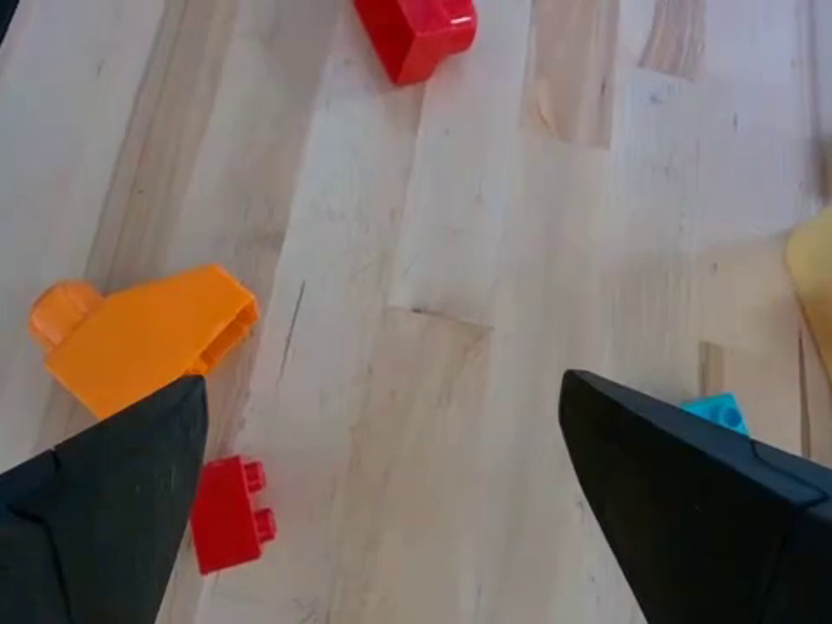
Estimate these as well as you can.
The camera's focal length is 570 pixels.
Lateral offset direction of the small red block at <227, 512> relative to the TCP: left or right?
left
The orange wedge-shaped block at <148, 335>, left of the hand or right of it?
left
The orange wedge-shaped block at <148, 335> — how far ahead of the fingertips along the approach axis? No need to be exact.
8 centimeters
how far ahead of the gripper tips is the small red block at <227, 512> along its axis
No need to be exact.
5 centimeters
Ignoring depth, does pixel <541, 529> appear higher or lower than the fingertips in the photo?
lower
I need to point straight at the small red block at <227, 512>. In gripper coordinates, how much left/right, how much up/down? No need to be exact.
left: 5 centimeters and down: 6 centimeters
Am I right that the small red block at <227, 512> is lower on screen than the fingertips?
yes
